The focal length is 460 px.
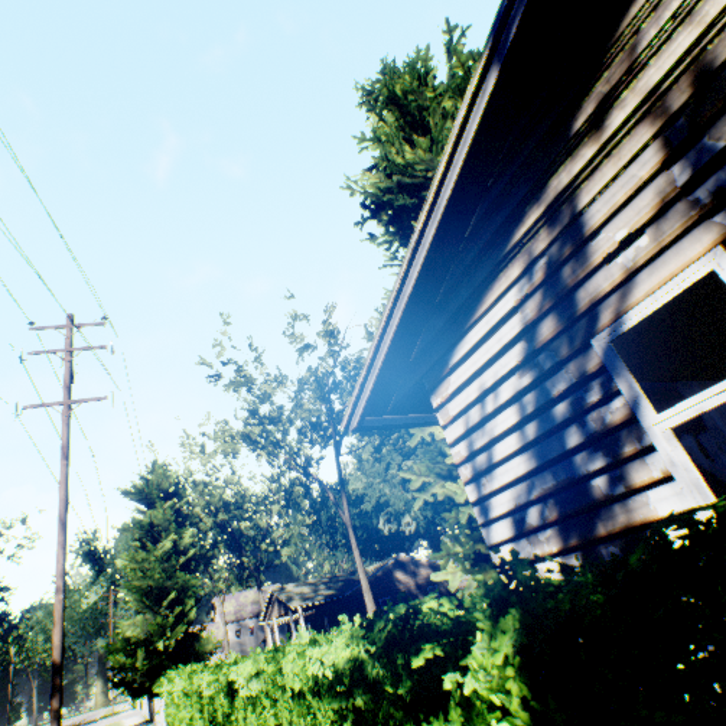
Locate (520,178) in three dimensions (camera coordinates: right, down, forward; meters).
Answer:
(1.47, -1.74, 4.56)

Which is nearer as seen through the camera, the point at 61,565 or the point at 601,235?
the point at 601,235

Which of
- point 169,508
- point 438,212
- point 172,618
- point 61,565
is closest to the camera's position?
point 438,212

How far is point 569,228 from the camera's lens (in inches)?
162

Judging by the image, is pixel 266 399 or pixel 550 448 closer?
pixel 550 448

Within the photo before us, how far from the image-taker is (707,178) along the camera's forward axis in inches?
127

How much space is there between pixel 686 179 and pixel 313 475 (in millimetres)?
34062

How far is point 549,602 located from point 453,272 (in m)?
3.84

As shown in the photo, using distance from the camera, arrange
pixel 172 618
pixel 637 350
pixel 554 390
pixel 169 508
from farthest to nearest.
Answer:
pixel 169 508
pixel 172 618
pixel 637 350
pixel 554 390

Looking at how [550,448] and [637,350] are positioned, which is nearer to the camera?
[550,448]

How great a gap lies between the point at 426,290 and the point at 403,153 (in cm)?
1067

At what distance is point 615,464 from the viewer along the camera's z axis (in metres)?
3.73

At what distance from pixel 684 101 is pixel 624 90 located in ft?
1.66

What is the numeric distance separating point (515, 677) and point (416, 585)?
4294 centimetres

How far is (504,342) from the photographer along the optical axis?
471 cm

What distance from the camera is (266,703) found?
781 centimetres

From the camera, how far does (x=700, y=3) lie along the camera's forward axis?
3.29 m

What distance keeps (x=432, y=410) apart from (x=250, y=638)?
7394cm

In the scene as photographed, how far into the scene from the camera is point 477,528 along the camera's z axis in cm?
1039

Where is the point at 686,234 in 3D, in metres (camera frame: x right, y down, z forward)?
(2.17, -0.86, 3.33)

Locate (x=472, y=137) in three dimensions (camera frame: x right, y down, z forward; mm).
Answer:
(983, -2050, 4382)

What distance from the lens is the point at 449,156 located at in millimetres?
4545

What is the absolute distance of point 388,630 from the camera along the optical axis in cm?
354
